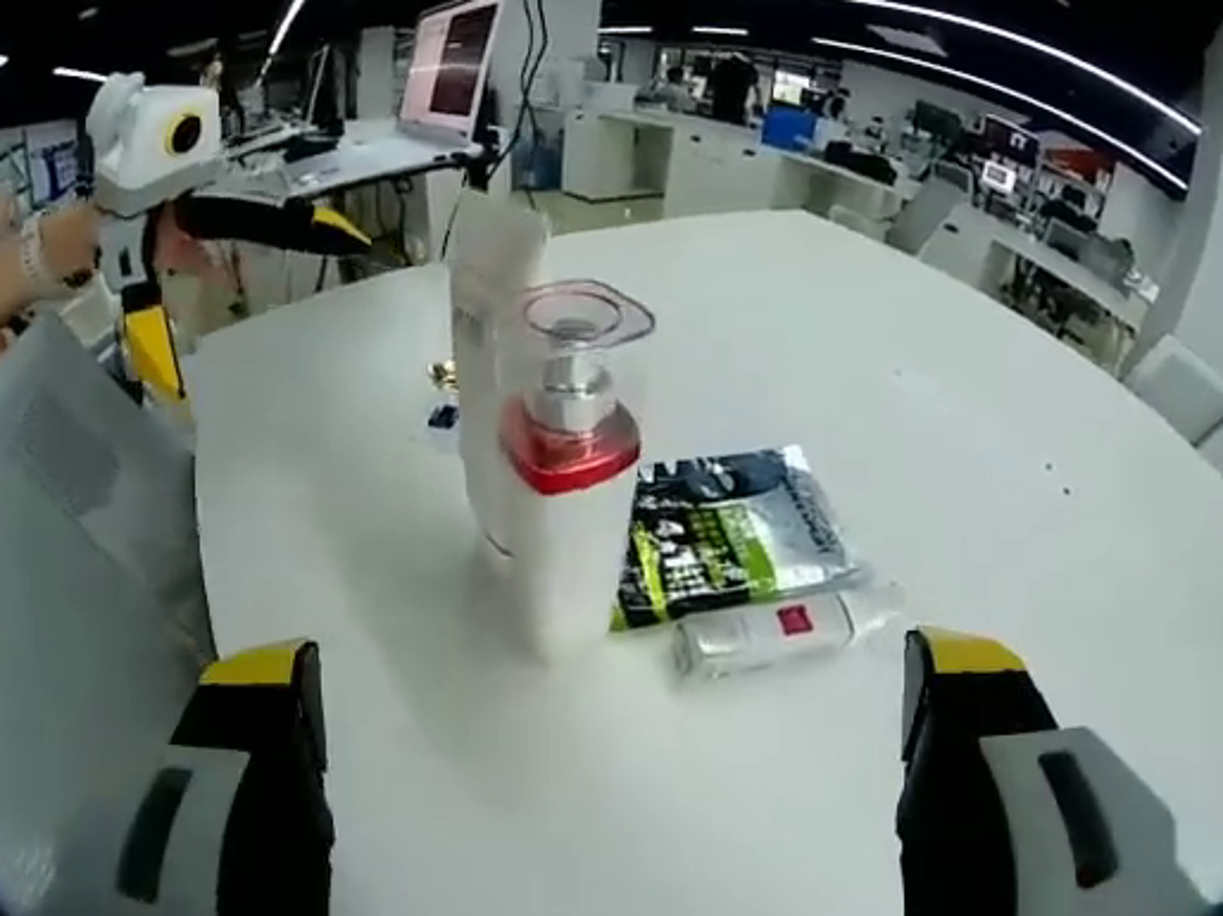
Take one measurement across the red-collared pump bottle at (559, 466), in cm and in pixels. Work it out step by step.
Physical size: about 4.0 cm
Edge pixels: (506, 461), (636, 475)
Size in pixels = sqrt((636 - 506)^2 + (475 - 461)^2) = 131 px
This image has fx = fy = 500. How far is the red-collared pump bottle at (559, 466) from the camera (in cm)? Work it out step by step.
Distance = focal length * physical size / size in pixels = 500 * 4.0 / 131 = 15.3 cm
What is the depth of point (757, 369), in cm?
43.4
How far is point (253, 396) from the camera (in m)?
0.35
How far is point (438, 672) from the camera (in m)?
0.20
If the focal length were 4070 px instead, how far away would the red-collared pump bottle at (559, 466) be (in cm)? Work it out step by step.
Distance = focal length * physical size / size in pixels = 4070 * 4.0 / 131 = 124.3 cm
